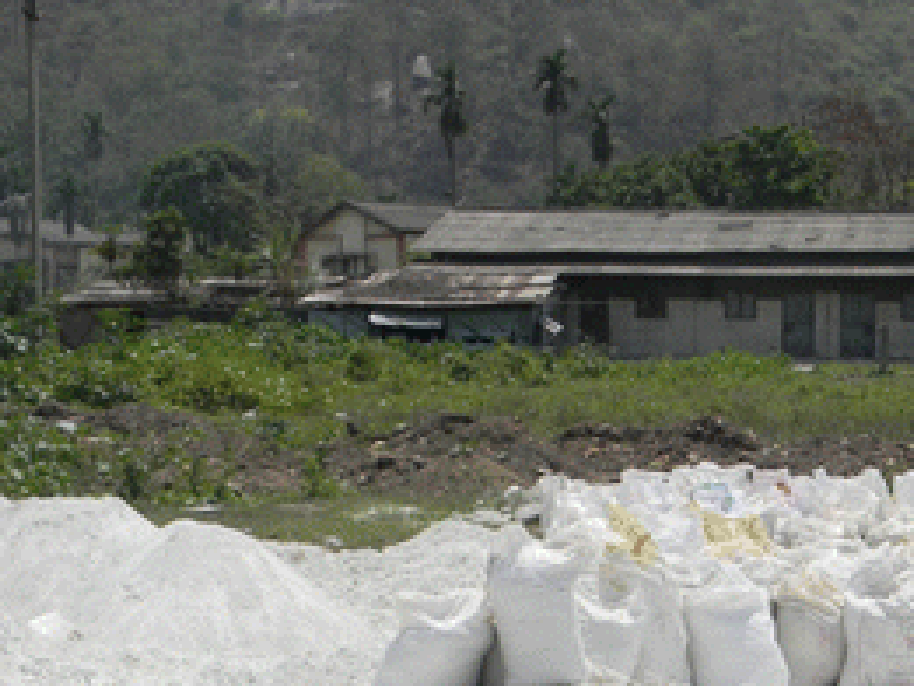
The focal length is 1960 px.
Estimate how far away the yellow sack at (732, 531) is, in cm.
889.1
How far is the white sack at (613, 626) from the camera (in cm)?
672.3
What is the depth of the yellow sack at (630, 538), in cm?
744.5
